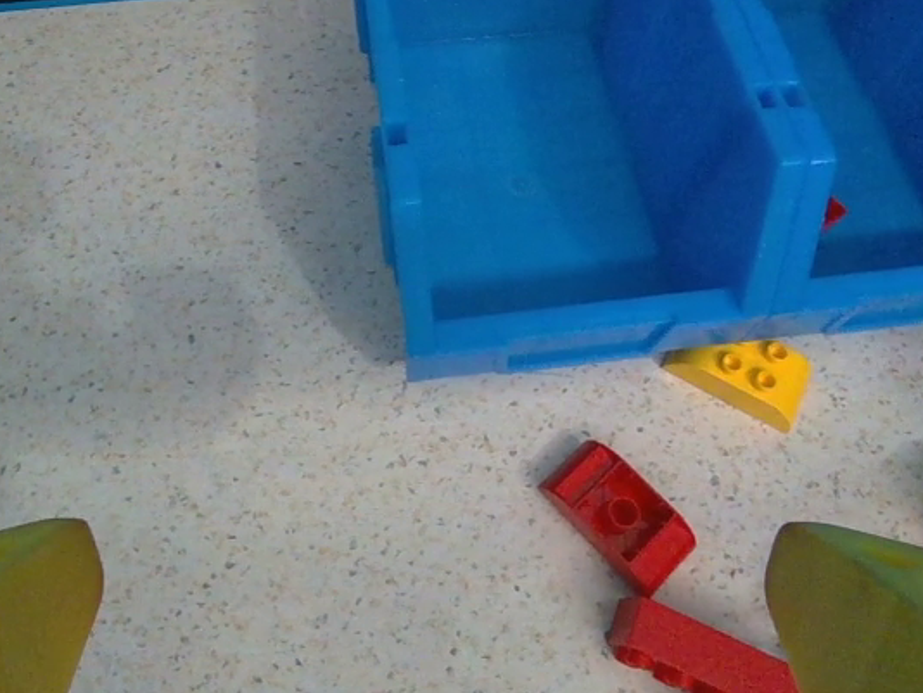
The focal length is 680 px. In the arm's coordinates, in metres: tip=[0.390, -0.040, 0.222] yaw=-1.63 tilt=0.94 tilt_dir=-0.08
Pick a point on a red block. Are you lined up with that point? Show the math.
Red block: at (598, 493)
Going straight down, the gripper lands at: (417, 621)
Gap right in the picture ~ 0.077 m
Gap up in the picture ~ 0.050 m
Picture right, in the arm's axes = (cos(yaw), sin(yaw)) = (cos(-1.63), sin(-1.63)) = (-0.059, -0.998)
Picture up, in the arm's axes = (-sin(yaw), cos(yaw)) = (0.998, -0.059)
Move = gap right * picture right + gap up * picture up = 0.077 * (-0.059, -0.998) + 0.050 * (0.998, -0.059) = (0.045, -0.080) m
Target = tip + move = (0.390, -0.040) + (0.045, -0.080) = (0.435, -0.120) m
Length of the move = sqrt(0.045**2 + (-0.080)**2) = 0.092 m
Lined up (within 0.02 m)? 0.092 >= 0.02, so no
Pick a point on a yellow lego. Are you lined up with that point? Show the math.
Yellow lego: at (759, 377)
Going straight down, the gripper lands at: (417, 621)
Gap right in the picture ~ 0.155 m
Gap up in the picture ~ 0.101 m
Picture right, in the arm's axes = (cos(yaw), sin(yaw)) = (cos(-1.63), sin(-1.63)) = (-0.059, -0.998)
Picture up, in the arm's axes = (-sin(yaw), cos(yaw)) = (0.998, -0.059)
Move = gap right * picture right + gap up * picture up = 0.155 * (-0.059, -0.998) + 0.101 * (0.998, -0.059) = (0.092, -0.161) m
Target = tip + move = (0.390, -0.040) + (0.092, -0.161) = (0.482, -0.201) m
Length of the move = sqrt(0.092**2 + (-0.161)**2) = 0.185 m
Lined up (within 0.02 m)? 0.185 >= 0.02, so no
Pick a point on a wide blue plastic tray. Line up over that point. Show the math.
Wide blue plastic tray: at (611, 166)
Going straight down, the gripper lands at: (417, 621)
Gap right in the picture ~ 0.106 m
Gap up in the picture ~ 0.231 m
Picture right, in the arm's axes = (cos(yaw), sin(yaw)) = (cos(-1.63), sin(-1.63)) = (-0.059, -0.998)
Picture up, in the arm's axes = (-sin(yaw), cos(yaw)) = (0.998, -0.059)
Move = gap right * picture right + gap up * picture up = 0.106 * (-0.059, -0.998) + 0.231 * (0.998, -0.059) = (0.224, -0.119) m
Target = tip + move = (0.390, -0.040) + (0.224, -0.119) = (0.614, -0.159) m
Length of the move = sqrt(0.224**2 + (-0.119)**2) = 0.254 m
Lined up already (within 0.02 m)? 0.254 >= 0.02, so no
